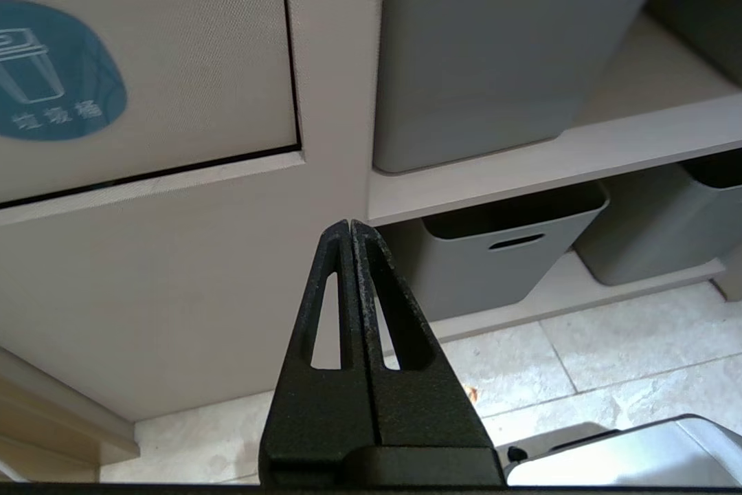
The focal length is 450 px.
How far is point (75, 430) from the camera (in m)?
0.59
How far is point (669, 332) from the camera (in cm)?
80.2
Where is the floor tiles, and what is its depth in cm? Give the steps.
Pixel: (591, 372)
Edge pixels: (641, 298), (658, 373)
Size in pixels = sqrt((658 - 641)^2 + (373 - 298)^2) = 77 px
Physical size ≈ 14.1 cm
Distance from the camera = focal length * physical size / size in pixels = 450 * 14.1 / 77 = 82.4 cm
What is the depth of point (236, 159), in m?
0.35
